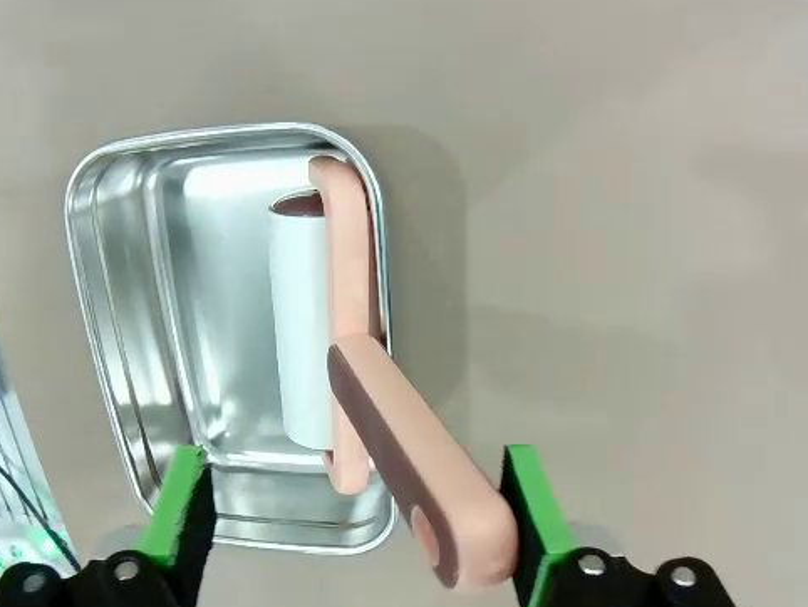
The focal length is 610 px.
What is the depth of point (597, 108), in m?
0.227
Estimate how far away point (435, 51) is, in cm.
23.1
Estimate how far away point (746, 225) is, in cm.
23.2
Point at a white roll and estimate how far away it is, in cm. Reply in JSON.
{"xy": [295, 238], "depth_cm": 21.8}
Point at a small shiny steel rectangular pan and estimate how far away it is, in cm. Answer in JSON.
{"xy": [166, 210], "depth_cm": 27.2}
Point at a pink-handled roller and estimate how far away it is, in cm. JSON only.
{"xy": [460, 518], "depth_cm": 11.7}
